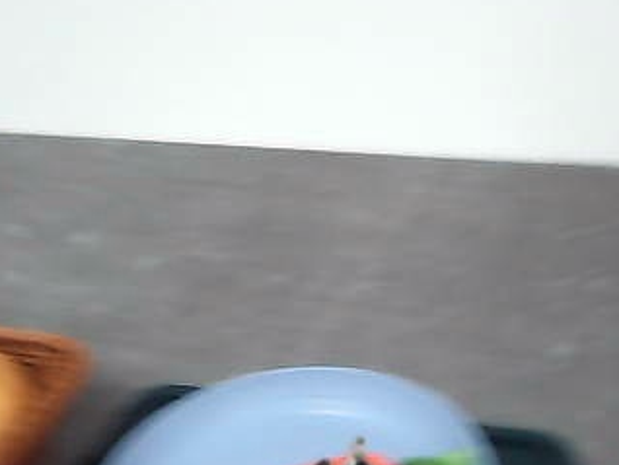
Relative to the camera, the point at column 324, row 107 sits at a depth of 82 cm.
distance from the point at column 145, row 18 to the point at column 168, row 372 is roughly 40 cm
From the viewpoint of this photo, the point at column 405, row 156 is 81 cm away.
The camera is separated from the point at column 168, row 372 by 56 cm.
The estimated distance from the point at column 405, row 156 to the point at column 302, row 185 is 10 cm.
The range from the camera to the point at column 145, row 18 is 84 cm.
Comparing the point at column 230, row 358 and the point at column 302, row 185, the smaller distance from the camera belongs to the point at column 230, row 358.
distance from the point at column 324, row 107 to the point at column 230, row 358 is roughly 33 cm
